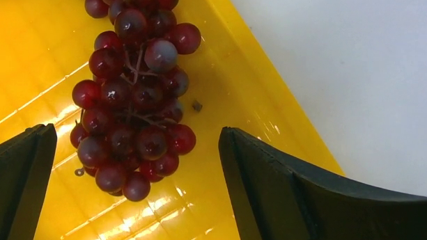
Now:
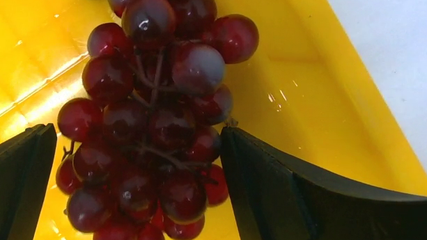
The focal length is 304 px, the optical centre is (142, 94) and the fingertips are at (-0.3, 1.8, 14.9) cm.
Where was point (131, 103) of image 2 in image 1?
[120, 81]
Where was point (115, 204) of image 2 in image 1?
[109, 148]
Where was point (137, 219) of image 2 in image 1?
[127, 165]
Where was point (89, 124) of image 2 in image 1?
[92, 94]
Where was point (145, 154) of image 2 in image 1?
[131, 118]
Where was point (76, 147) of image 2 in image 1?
[84, 111]
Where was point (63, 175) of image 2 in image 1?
[75, 133]
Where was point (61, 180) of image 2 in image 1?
[73, 137]
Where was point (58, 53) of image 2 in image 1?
[74, 57]
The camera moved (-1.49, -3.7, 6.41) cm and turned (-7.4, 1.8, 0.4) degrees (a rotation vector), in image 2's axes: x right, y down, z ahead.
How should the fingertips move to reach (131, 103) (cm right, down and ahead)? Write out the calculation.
In image 1: (120, 81)
Lens distortion: small
Without the rotation = (120, 81) rotated by (7.4, -1.8, -0.4) degrees = (110, 41)
Shift in y = 41 - 103 = -62 px
Pixels from centre = 41 - 94 = -53 px
Depth = (focal length * move down - pixels from centre * move ahead) / shift = (304 * (-3.7) - (-53) * 6.41) / (-62) = (-1124.8 - (-339.73)) / (-62) = -785.07 / (-62) = 12.7 cm
Right of the camera = (x - centre x) * depth / focal length = (131 - 142) * 12.7 / 304 = -0.5 cm
Down from the camera = (y - centre y) * depth / focal length = (103 - 94) * 12.7 / 304 = 0.4 cm
Offset = (right, down, depth) - fingertips = (-0.5, 0.4, 12.7) - (-0.3, 1.8, 14.9) = (-0.2, -1.4, -2.2) cm
Is that point where the fingertips would close? no
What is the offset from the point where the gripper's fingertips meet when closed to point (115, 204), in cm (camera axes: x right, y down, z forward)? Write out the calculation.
In image 1: (109, 148)
Lens distortion: small
Without the rotation = (109, 148) rotated by (7.4, -1.8, -0.4) degrees = (100, 109)
Shift in y = 109 - 204 = -95 px
Pixels from centre = 109 - 94 = 15 px
Depth = (focal length * move down - pixels from centre * move ahead) / shift = (304 * (-3.7) - 15 * 6.41) / (-95) = (-1124.8 - 96.15) / (-95) = -1220.95 / (-95) = 12.9 cm
Right of the camera = (x - centre x) * depth / focal length = (115 - 142) * 12.9 / 304 = -1.1 cm
Down from the camera = (y - centre y) * depth / focal length = (204 - 94) * 12.9 / 304 = 4.7 cm
Offset = (right, down, depth) - fingertips = (-1.1, 4.7, 12.9) - (-0.3, 1.8, 14.9) = (-0.8, 2.9, -2.0) cm
Is that point where the fingertips would close? maybe
